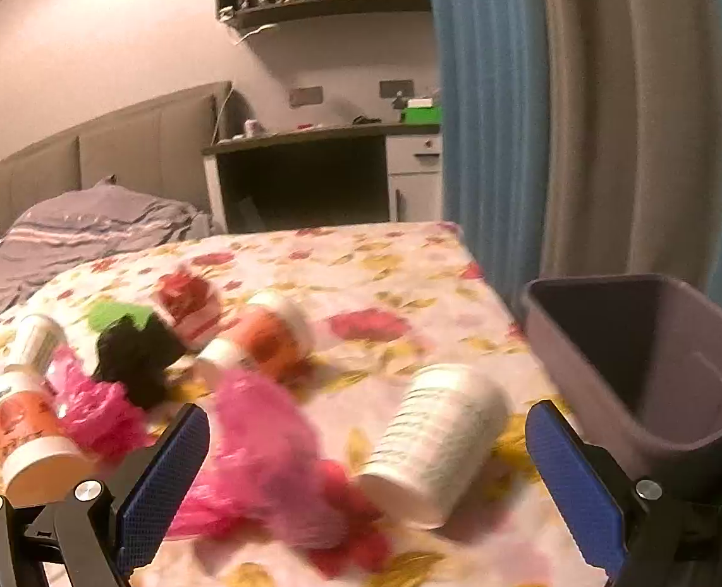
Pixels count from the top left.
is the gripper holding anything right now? no, its jaws are open and not holding anything.
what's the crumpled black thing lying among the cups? it looks like a scrunched-up black plastic bag.
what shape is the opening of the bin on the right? a rectangle with rounded corners
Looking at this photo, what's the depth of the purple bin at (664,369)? around 14.5 inches
